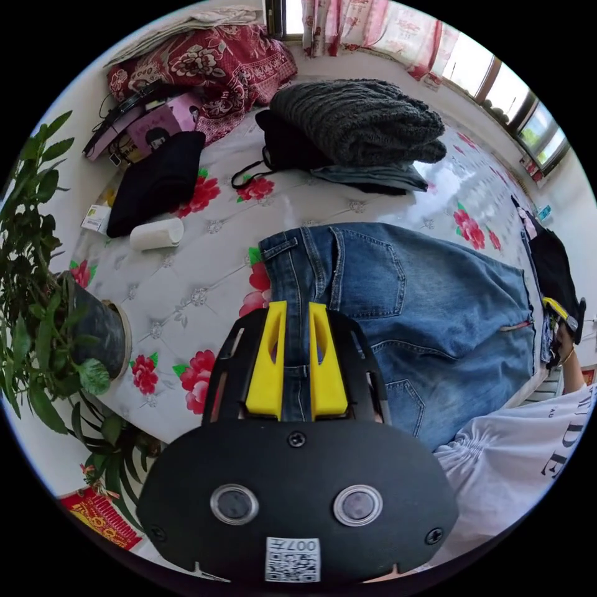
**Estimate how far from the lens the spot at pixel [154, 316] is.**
27.7 cm

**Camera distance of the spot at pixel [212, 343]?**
27.0 cm

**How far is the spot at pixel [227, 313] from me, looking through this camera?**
28.1 cm

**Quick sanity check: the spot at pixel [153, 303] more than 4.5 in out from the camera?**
yes

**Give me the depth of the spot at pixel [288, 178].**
34.4 cm

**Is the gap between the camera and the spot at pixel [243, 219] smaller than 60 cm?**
yes

